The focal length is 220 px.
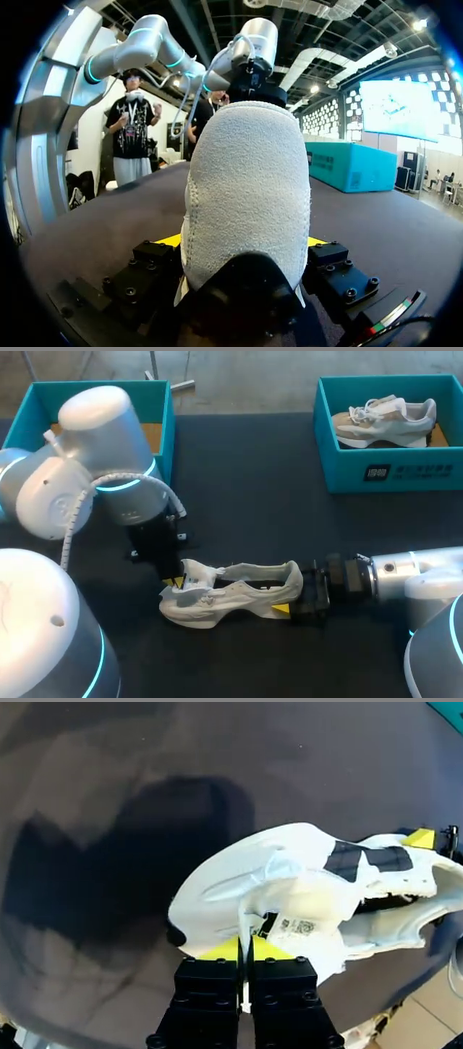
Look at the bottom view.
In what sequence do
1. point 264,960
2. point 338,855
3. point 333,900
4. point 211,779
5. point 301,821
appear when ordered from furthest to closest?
1. point 301,821
2. point 211,779
3. point 338,855
4. point 333,900
5. point 264,960

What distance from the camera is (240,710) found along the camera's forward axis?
154mm

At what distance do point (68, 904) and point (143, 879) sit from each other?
0.304ft

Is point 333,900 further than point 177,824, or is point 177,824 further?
point 177,824

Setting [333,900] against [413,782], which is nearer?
[333,900]

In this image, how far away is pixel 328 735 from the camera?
17.0 cm

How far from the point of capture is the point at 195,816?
17.4cm

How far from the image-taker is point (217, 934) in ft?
0.418

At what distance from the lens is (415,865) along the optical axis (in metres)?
0.121

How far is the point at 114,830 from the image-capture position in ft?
0.545

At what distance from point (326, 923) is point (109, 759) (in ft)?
0.686

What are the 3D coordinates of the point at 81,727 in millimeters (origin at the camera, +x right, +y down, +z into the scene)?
(-147, -134, 134)

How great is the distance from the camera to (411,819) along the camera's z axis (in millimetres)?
212

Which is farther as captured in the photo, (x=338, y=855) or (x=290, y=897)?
(x=338, y=855)

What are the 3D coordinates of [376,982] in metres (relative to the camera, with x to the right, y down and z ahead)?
(0.240, 0.193, 0.281)

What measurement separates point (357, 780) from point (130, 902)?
25.7cm

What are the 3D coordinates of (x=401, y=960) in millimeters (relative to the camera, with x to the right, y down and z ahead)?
(299, 164, 283)

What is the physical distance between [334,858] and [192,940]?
11.1 centimetres

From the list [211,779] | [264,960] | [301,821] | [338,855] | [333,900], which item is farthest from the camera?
[301,821]

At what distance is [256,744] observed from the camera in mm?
165

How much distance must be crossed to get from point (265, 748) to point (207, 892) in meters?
0.136

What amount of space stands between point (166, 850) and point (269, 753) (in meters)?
0.124

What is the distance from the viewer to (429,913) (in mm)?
146
